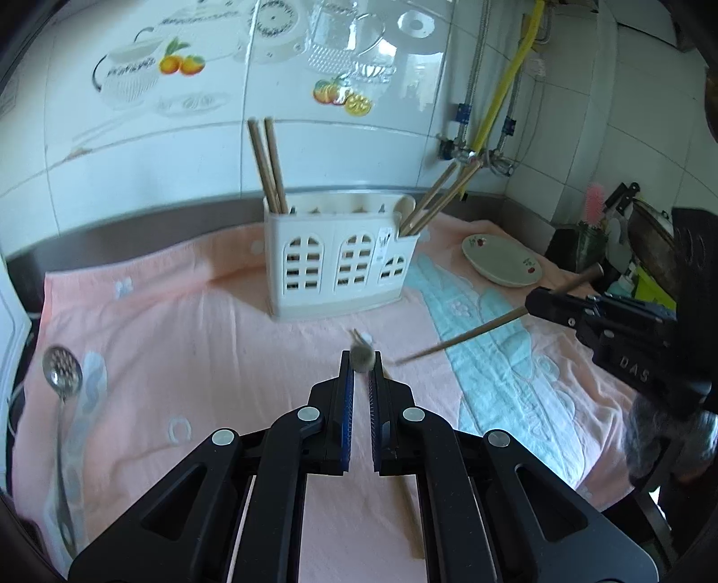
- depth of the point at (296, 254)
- 28.9 cm
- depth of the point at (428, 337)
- 35.8 cm
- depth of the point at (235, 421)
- 22.1 cm
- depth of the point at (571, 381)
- 31.0 cm
